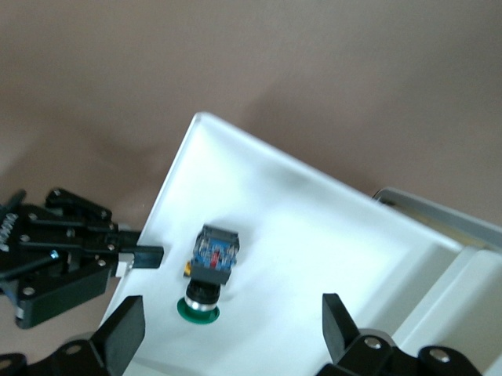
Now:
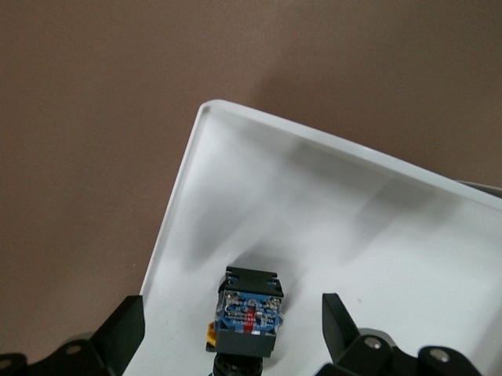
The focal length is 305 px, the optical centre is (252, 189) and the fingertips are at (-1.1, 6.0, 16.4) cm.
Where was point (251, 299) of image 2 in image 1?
[217, 246]
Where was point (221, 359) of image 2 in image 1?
[193, 283]
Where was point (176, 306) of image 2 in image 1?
[164, 245]
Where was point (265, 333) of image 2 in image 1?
[224, 269]
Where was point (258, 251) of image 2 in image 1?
[227, 218]
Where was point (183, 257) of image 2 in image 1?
[173, 215]
